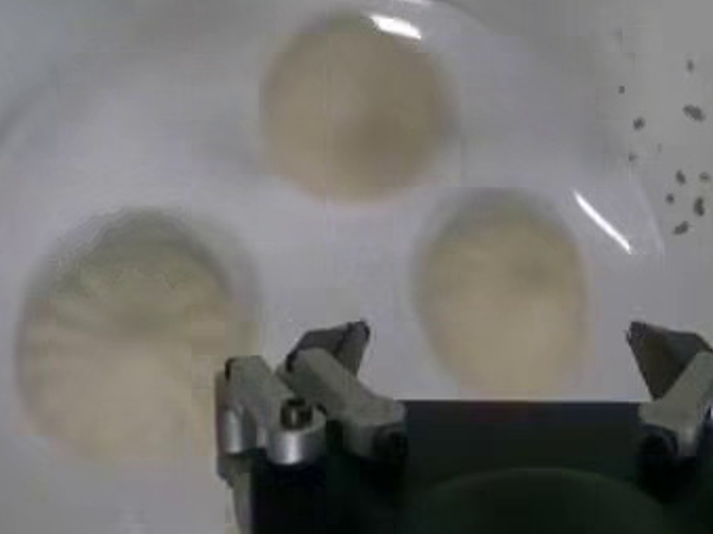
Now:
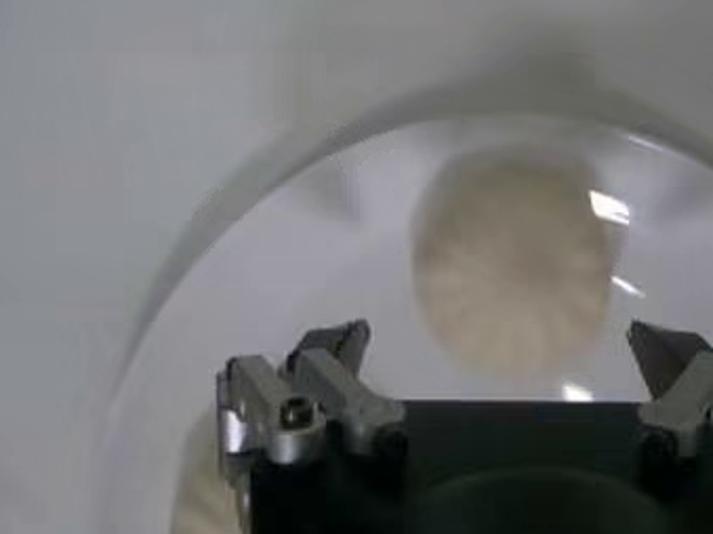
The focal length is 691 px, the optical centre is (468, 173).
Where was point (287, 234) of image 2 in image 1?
[115, 45]
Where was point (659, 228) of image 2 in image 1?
[462, 57]
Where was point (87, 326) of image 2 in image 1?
out of view
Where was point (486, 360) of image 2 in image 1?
[313, 174]
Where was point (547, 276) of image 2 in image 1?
[367, 98]
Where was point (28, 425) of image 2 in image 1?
out of view
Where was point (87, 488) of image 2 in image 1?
out of view
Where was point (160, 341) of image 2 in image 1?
out of view
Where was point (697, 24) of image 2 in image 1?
out of view
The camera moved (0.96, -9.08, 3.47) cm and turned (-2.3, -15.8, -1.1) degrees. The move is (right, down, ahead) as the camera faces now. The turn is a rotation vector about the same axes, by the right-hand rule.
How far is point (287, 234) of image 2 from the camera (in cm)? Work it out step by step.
Match in image 1: (115, 45)
Lens distortion: small
Corrected for the turn = (115, 45) rotated by (2.3, 15.8, 1.1) degrees = (331, 25)
Parallax in y = 25 - 234 = -209 px
Pixels from centre = 25 - 173 = -148 px
Depth = (focal length · move down - pixels from centre · move ahead) / parallax = (691 · (-9.08) - (-148) · 3.47) / (-209) = (-6274.28 - (-513.56)) / (-209) = -5760.72 / (-209) = 27.6 cm
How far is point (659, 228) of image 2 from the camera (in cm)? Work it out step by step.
Match in image 1: (462, 57)
Lens distortion: small
Corrected for the turn = (462, 57) rotated by (2.3, 15.8, 1.1) degrees = (660, 25)
Parallax in y = 25 - 228 = -203 px
Pixels from centre = 25 - 173 = -148 px
Depth = (focal length · move down - pixels from centre · move ahead) / parallax = (691 · (-9.08) - (-148) · 3.47) / (-203) = (-6274.28 - (-513.56)) / (-203) = -5760.72 / (-203) = 28.4 cm
